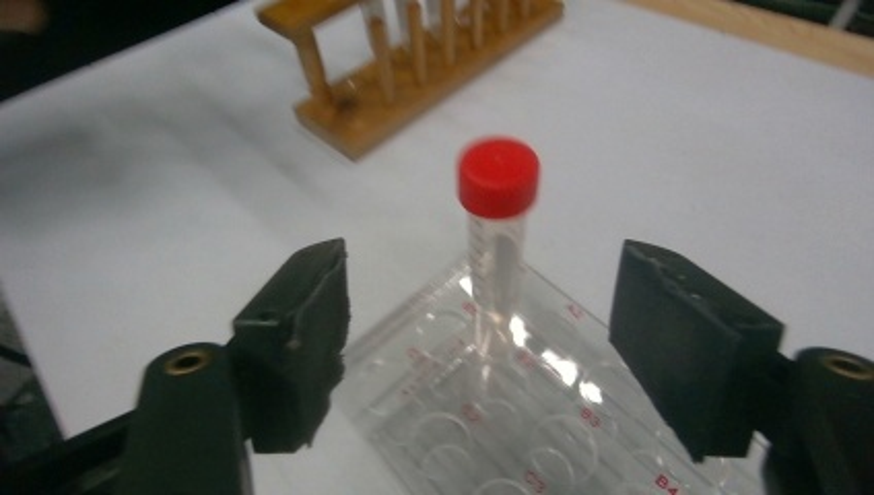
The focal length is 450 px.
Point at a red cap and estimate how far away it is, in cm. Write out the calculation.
Position in the image: (499, 163)
Edge pixels: (458, 178), (536, 178)
Span in the image = 536 - 458 = 78 px
True span ≈ 1.9 cm
Distance from the camera = focal length * true span / span in the image = 450 * 1.9 / 78 = 11.0 cm
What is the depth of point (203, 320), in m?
0.237
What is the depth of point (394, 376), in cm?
13.8
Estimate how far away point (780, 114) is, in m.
0.299
